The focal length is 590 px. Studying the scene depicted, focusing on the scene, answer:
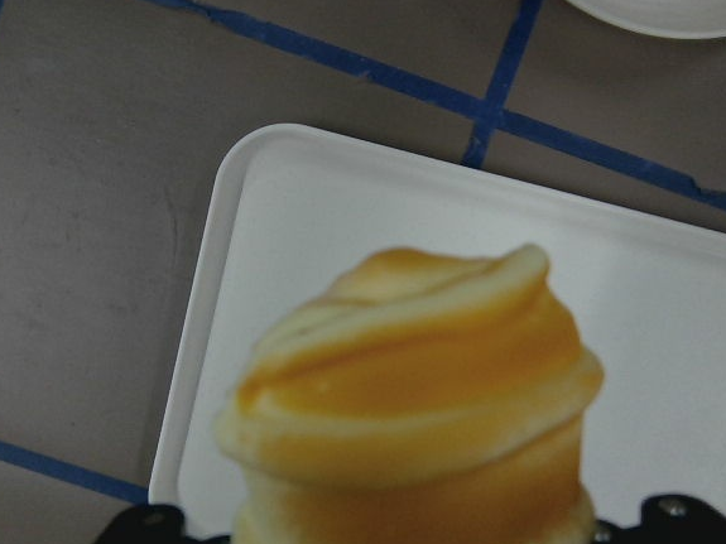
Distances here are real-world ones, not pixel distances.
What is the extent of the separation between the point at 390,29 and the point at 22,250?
0.208m

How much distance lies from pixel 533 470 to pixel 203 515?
189 millimetres

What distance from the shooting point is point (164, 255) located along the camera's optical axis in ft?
0.949

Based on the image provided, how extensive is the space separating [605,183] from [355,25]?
0.141 meters

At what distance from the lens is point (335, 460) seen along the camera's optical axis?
0.220m

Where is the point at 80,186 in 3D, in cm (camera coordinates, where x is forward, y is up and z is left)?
(28.5, 4.2, 13.7)

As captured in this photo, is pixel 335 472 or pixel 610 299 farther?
pixel 610 299

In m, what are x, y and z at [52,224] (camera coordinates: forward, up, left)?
(0.287, 0.023, 0.152)

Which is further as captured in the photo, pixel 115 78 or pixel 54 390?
pixel 54 390

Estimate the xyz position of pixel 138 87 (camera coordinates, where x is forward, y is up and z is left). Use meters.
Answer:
(0.278, 0.087, 0.106)

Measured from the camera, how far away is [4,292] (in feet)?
0.960

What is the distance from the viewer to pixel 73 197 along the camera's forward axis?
0.937 ft

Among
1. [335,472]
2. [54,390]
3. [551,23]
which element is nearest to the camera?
[335,472]

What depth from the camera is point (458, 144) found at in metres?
0.281

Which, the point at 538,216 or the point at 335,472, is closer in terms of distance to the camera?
the point at 335,472

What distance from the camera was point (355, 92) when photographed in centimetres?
27.7

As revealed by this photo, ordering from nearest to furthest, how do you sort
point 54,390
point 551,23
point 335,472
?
point 335,472
point 551,23
point 54,390

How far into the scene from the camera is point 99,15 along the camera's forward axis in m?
0.273

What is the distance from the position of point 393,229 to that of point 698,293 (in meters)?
0.155

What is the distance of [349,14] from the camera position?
0.892 ft

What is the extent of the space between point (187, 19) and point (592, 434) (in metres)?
0.284

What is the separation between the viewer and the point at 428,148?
0.281 metres

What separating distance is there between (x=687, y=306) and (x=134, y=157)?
0.280 meters
